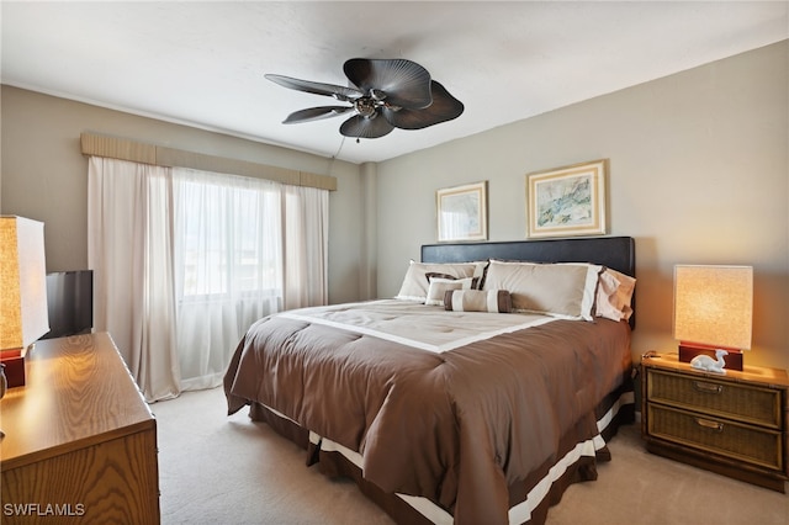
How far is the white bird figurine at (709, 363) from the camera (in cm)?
209.8
